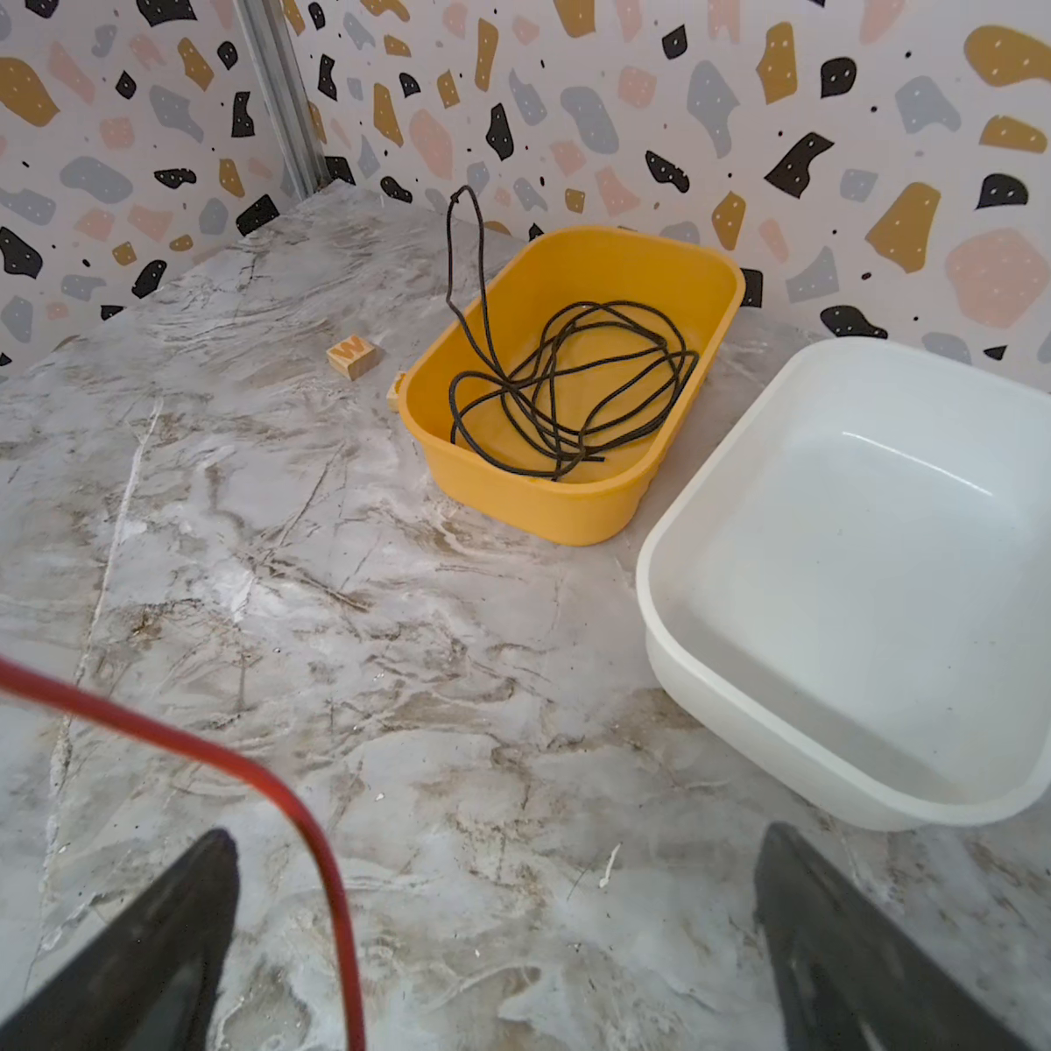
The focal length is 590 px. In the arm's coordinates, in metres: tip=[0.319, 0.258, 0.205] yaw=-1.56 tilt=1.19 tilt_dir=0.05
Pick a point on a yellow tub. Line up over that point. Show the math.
Yellow tub: at (581, 243)
Spot straight below the gripper: (538, 986)
Offset right in the picture ≈ 0.061 m
Offset up in the picture ≈ 0.429 m
Picture right, in the arm's axes = (cos(yaw), sin(yaw)) = (cos(-1.56), sin(-1.56)) = (0.011, -1.000)
Picture up, in the arm's axes = (-sin(yaw), cos(yaw)) = (1.000, 0.011)
Move = offset right × picture right + offset up × picture up = 0.061 × (0.011, -1.000) + 0.429 × (1.000, 0.011) = (0.430, -0.056) m
New position = tip + move = (0.319, 0.258) + (0.430, -0.056) = (0.749, 0.202) m
Length of the move = √(0.430² + (-0.056)²) = 0.434 m
Already lined up (within 0.02 m)? 0.434 ≥ 0.02, so no
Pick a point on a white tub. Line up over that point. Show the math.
White tub: at (672, 546)
Spot straight below the gripper: (538, 986)
Offset right in the picture ≈ 0.078 m
Offset up in the picture ≈ 0.160 m
Picture right, in the arm's axes = (cos(yaw), sin(yaw)) = (cos(-1.56), sin(-1.56)) = (0.011, -1.000)
Picture up, in the arm's axes = (-sin(yaw), cos(yaw)) = (1.000, 0.011)
Move = offset right × picture right + offset up × picture up = 0.078 × (0.011, -1.000) + 0.160 × (1.000, 0.011) = (0.161, -0.076) m
New position = tip + move = (0.319, 0.258) + (0.161, -0.076) = (0.480, 0.182) m
Length of the move = √(0.161² + (-0.076)²) = 0.178 m
Already lined up (within 0.02 m)? 0.178 ≥ 0.02, so no
